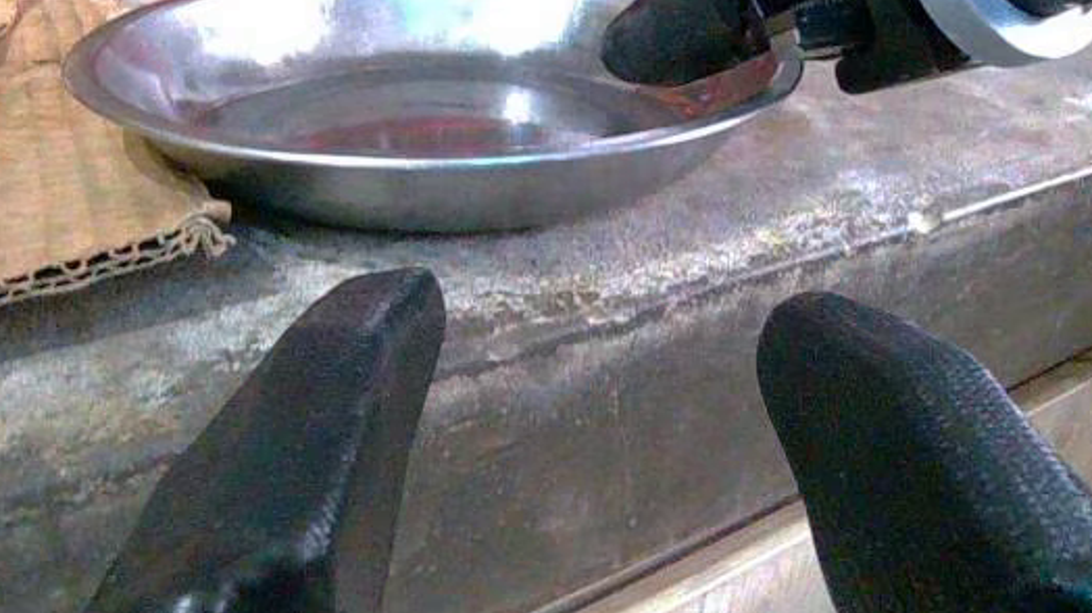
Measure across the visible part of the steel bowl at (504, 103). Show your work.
Actual size ≈ 14.2 cm
Edges: (84, 103), (772, 103)
Apparent size = 772 - 84 = 688 px
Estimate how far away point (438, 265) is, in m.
0.17
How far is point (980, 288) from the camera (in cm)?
22.6
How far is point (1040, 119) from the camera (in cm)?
27.1
